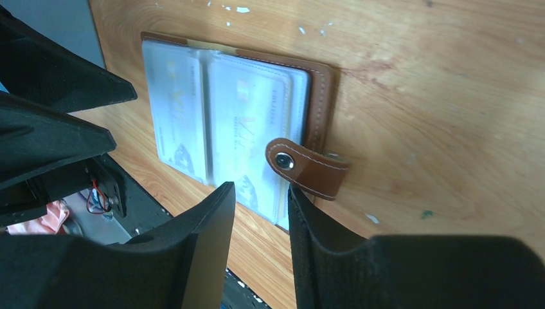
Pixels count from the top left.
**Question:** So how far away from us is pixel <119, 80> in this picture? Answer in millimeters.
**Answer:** 189 millimeters

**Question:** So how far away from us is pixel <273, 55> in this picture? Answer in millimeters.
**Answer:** 138 millimeters

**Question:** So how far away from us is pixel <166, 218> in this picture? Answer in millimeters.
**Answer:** 305 millimeters

